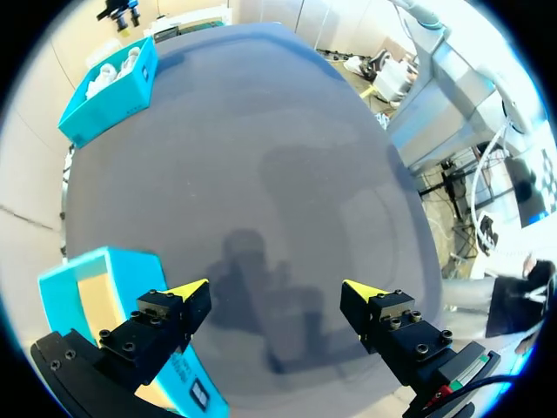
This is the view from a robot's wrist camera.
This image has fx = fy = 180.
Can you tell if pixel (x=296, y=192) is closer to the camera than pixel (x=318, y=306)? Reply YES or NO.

NO

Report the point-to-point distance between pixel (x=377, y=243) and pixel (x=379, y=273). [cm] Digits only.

6.4

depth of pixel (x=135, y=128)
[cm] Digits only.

33.8

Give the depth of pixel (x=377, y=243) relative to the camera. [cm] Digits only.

34.9

